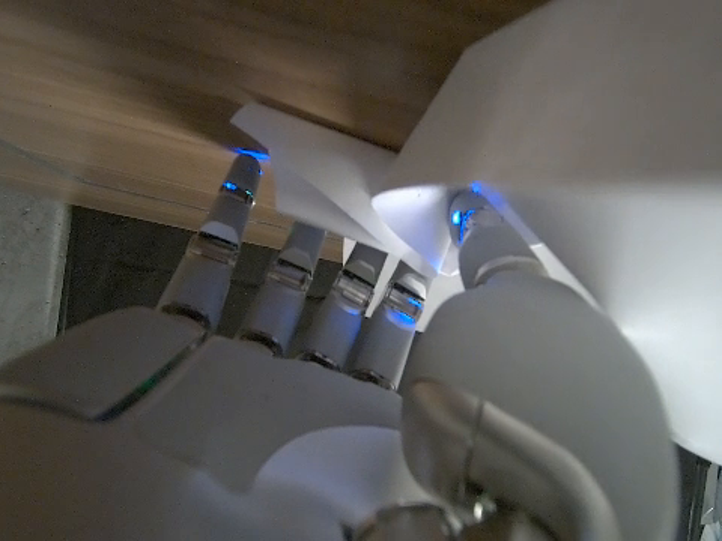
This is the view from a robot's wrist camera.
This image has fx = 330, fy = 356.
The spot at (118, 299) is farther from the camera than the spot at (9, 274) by 105 mm.
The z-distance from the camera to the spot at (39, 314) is 635 mm.
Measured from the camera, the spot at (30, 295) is 611 mm away.
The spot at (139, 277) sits 676 mm from the camera.
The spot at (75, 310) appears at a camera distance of 663 mm.
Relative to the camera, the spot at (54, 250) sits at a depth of 640 mm.
